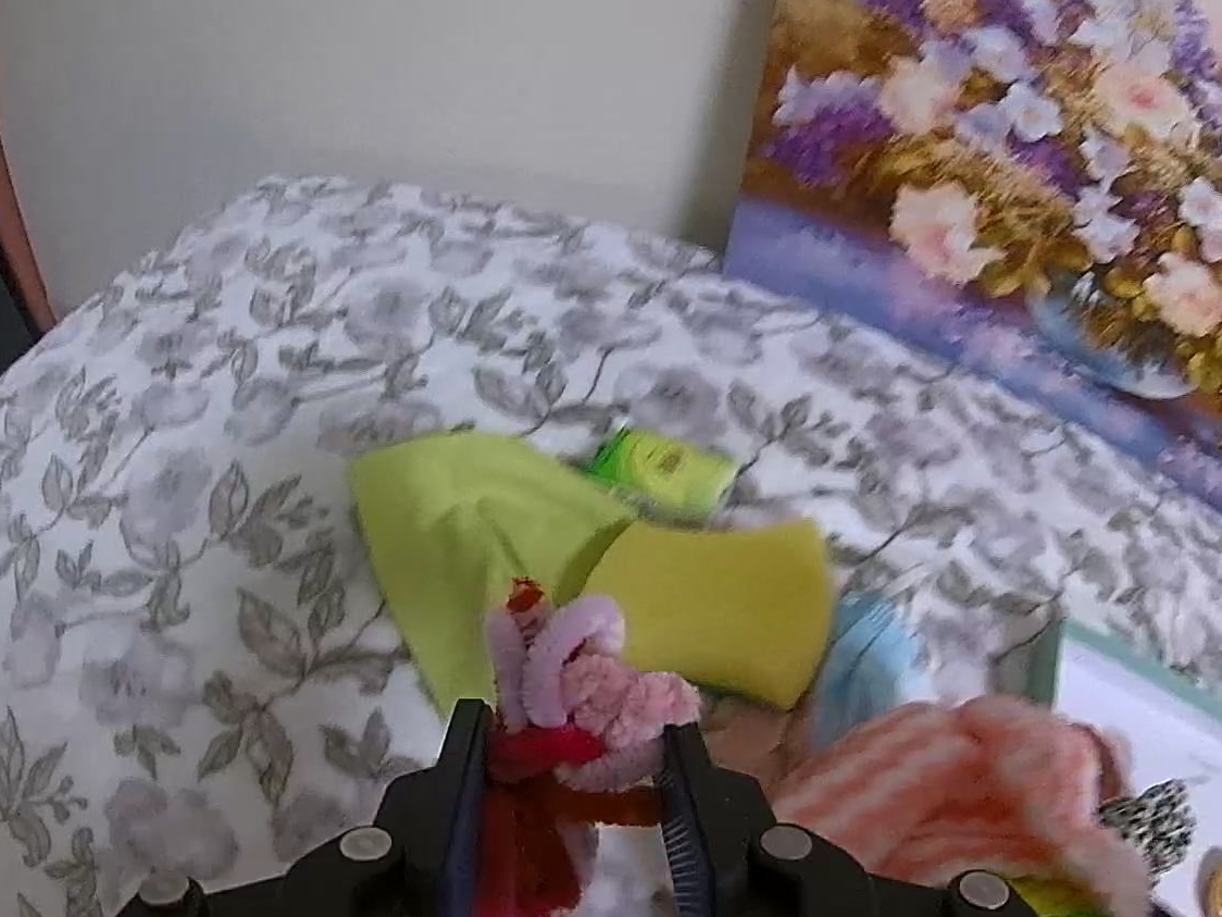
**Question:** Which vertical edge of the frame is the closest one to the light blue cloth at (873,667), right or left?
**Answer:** right

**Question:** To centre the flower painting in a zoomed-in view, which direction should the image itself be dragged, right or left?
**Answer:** left

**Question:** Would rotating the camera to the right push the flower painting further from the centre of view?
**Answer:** no

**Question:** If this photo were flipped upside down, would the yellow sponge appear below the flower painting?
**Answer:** no

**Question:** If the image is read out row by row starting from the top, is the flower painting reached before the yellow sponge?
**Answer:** yes

